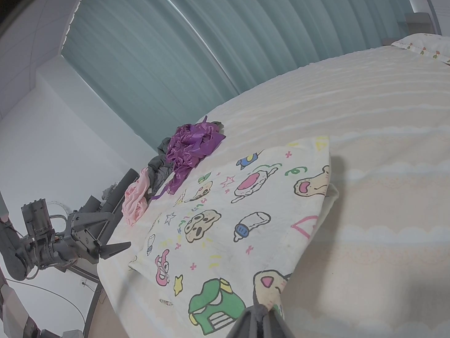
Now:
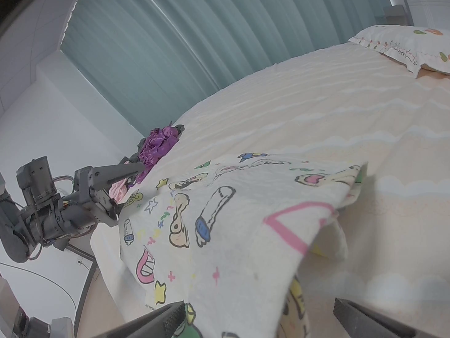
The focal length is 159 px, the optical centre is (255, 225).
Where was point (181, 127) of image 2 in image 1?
[219, 124]
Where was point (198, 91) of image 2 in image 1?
[214, 96]
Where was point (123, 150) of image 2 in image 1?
[128, 161]
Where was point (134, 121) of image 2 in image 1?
[141, 131]
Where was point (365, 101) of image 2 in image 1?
out of view
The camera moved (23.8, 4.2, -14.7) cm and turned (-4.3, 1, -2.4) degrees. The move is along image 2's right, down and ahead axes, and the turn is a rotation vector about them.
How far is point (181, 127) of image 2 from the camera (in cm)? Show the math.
Match in image 1: (219, 124)
Lens distortion: too large to triangulate
Depth by eye ~ 68.1 cm
